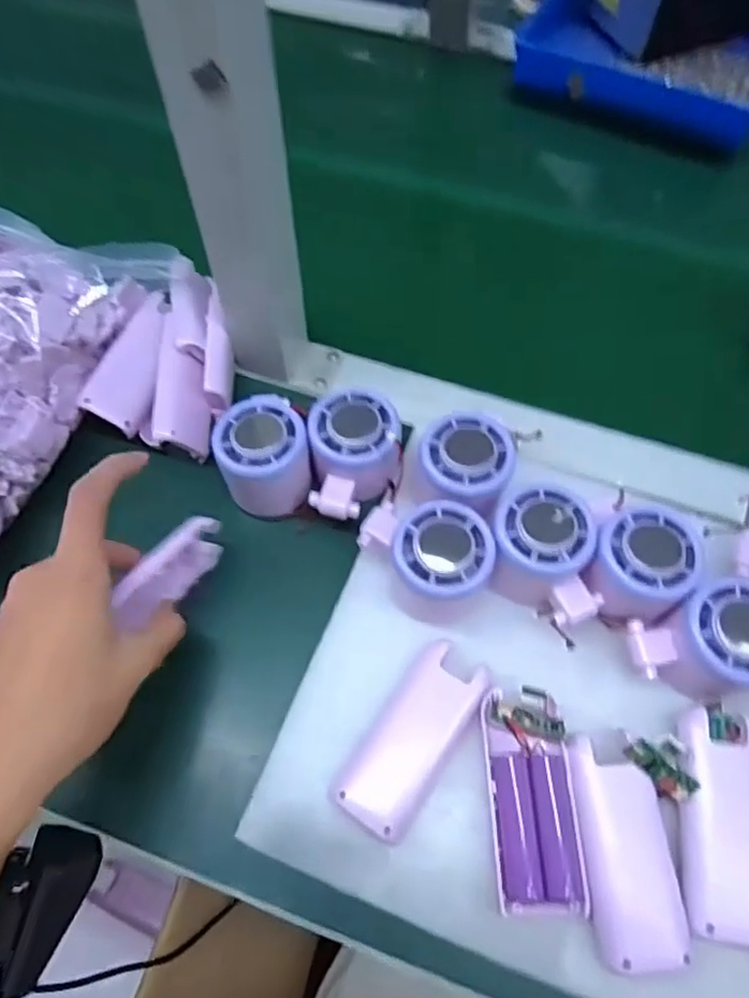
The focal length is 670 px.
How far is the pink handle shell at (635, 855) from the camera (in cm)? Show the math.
Edge pixels: (585, 736), (634, 975)
Real size ≈ 12.2 cm
Apparent size = √((634 − 585)² + (975 − 736)²) = 244 px
Distance from the camera = focal length × real size ÷ apparent size = 670 × 12.2 ÷ 244 = 33.5 cm
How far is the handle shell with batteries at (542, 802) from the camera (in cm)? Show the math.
Edge pixels: (522, 687), (545, 912)
Real size ≈ 11.5 cm
Apparent size = √((545 − 522)² + (912 − 687)²) = 226 px
Distance from the camera = focal length × real size ÷ apparent size = 670 × 11.5 ÷ 226 = 34.1 cm
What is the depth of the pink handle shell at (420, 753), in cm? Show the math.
Edge pixels: (481, 667), (370, 832)
Real size ≈ 10.7 cm
Apparent size = √((481 − 370)² + (832 − 667)²) = 199 px
Distance from the camera = focal length × real size ÷ apparent size = 670 × 10.7 ÷ 199 = 36.0 cm
